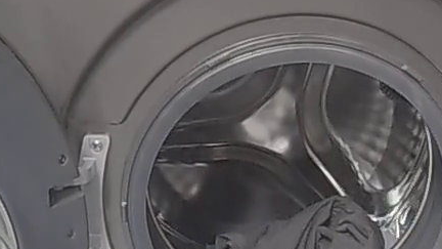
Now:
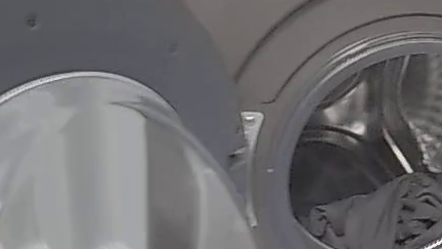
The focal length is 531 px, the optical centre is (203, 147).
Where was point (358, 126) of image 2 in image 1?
[280, 143]
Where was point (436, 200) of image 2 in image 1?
[357, 230]
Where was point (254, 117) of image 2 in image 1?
[100, 140]
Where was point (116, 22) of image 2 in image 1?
out of view
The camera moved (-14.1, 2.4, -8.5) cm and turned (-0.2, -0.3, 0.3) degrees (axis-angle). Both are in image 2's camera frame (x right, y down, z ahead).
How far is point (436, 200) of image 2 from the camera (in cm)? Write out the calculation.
Same point in image 1: (357, 230)
Lens distortion: too large to triangulate
Depth ≈ 73.5 cm
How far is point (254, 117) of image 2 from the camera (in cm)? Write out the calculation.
Same point in image 1: (100, 140)
Lens distortion: small
Without the rotation = (100, 140) rotated by (0.2, 0.3, -0.3) degrees = (103, 139)
Disparity in x = 103 − 254 = -151 px
Pixels from centre = 103 − 203 = -100 px
Depth = (focal length × move right − pixels from centre × move ahead) / disparity = (531 × (-14.1) − (-100) × (-8.5)) / (-151) = (-7487.1 − 850) / (-151) = -8337.1 / (-151) = 55.2 cm
